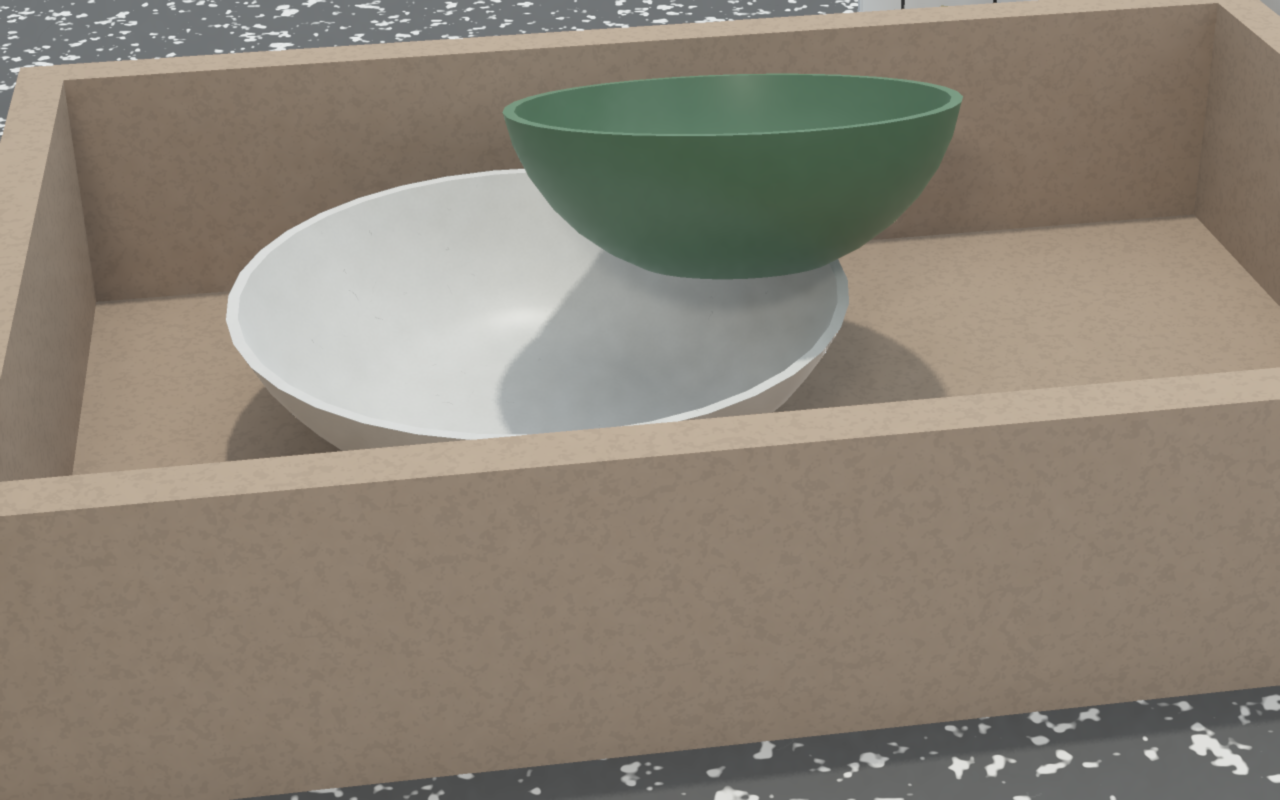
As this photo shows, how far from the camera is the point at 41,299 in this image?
0.555m

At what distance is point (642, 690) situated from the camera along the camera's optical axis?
1.551 feet

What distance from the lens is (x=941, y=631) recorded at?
0.478 meters

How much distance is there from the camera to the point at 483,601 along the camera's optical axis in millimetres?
456

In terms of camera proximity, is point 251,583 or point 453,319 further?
point 453,319

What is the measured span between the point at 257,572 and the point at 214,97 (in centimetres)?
24.7

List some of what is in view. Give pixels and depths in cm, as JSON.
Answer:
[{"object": "bowl", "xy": [734, 177], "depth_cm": 52.8}]

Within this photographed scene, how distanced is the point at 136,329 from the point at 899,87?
23.7cm

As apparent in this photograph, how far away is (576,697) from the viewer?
18.54 inches

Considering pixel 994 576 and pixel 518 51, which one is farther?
pixel 518 51

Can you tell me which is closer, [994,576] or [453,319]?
[994,576]

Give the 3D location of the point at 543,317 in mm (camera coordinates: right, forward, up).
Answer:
(-28, 644, 24)

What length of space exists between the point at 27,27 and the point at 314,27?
120 mm

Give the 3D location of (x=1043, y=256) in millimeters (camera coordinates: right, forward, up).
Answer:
(127, 695, 45)

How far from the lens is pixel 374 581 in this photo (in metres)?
0.449

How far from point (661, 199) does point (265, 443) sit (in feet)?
0.452

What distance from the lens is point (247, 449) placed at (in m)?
0.595

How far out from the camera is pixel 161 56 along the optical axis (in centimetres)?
87.9
